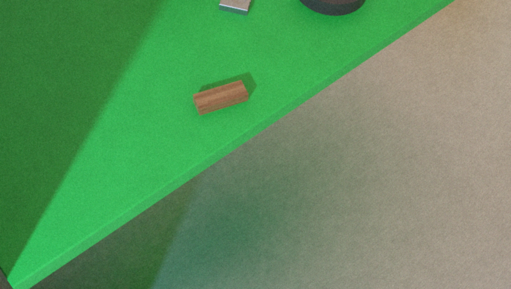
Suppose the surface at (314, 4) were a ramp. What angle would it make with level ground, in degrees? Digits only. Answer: 90
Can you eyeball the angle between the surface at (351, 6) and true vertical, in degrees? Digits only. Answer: 0
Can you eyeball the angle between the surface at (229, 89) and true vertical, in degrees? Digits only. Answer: 90
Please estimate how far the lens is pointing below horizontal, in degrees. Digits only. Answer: 59
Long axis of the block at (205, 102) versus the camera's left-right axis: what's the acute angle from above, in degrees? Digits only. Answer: 24
